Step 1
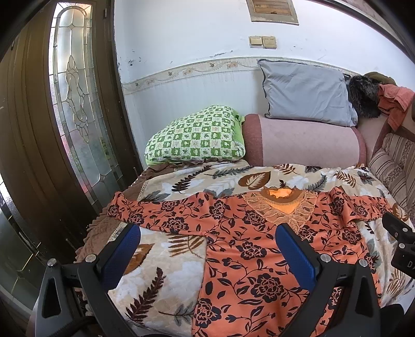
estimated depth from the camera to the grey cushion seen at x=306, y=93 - 0.678 meters
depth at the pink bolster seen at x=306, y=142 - 0.686 meters
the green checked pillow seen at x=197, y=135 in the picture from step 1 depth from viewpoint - 0.744 meters
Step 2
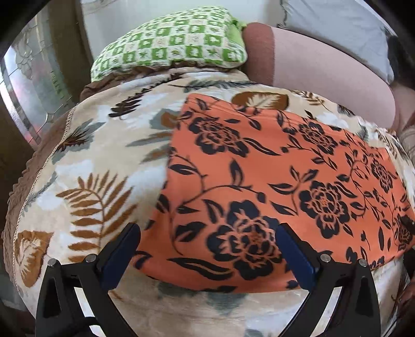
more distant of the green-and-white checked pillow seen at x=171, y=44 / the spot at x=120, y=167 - the green-and-white checked pillow seen at x=171, y=44
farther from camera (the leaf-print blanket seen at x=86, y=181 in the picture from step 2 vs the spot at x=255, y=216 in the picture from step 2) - the leaf-print blanket seen at x=86, y=181 in the picture from step 2
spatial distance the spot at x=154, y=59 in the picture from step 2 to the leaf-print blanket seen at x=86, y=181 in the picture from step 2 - 0.355 meters
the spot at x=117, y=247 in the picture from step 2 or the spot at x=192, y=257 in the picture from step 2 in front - the spot at x=117, y=247 in the picture from step 2
